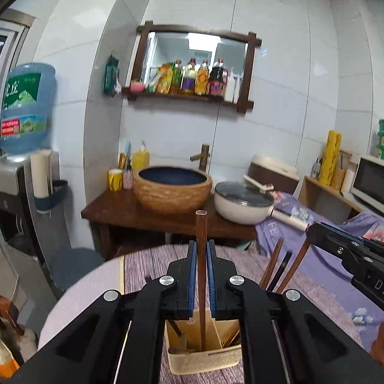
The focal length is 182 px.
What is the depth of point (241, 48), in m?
0.826
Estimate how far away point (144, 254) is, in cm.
50.9
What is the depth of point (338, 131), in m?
0.974
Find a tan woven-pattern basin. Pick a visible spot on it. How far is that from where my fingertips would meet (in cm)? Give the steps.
Where the fingertips would meet: at (202, 245), depth ≈ 13.1 cm
Tan woven-pattern basin: at (172, 191), depth ≈ 70.2 cm
Forward = object depth - fingertip depth = 70.2 - 13.1 = 57.1 cm
Right of the fingertips ≈ -11.6 cm
Down from the fingertips ≈ -6.2 cm
Distance = √(forward² + right² + down²) = √(57.1² + (-11.6)² + (-6.2)²) = 58.6 cm
